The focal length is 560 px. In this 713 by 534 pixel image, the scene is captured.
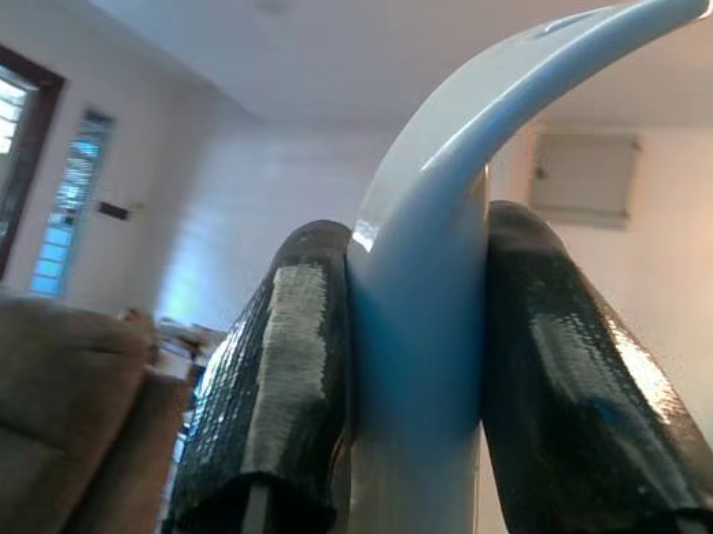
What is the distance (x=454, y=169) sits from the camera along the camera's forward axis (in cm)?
6.7

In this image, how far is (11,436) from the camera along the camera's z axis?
3.036 ft

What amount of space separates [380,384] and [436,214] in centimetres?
2.6

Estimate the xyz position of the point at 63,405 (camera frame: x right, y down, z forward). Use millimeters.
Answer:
(-495, 235, 925)

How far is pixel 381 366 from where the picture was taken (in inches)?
3.05

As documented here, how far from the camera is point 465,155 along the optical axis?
67 mm

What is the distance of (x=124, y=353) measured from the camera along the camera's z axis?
3.290 ft

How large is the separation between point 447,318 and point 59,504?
1.06 metres

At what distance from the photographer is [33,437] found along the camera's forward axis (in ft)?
3.01

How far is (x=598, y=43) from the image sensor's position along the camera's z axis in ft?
0.20

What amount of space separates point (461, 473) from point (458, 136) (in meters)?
0.05

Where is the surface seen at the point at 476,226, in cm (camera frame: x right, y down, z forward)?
(1.5, -0.5, 7.2)

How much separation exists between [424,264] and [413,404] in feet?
0.07

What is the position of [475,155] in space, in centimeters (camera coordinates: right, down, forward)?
(1.4, -1.4, 6.8)

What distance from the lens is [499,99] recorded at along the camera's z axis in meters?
0.07

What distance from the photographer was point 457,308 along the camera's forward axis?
0.07 meters
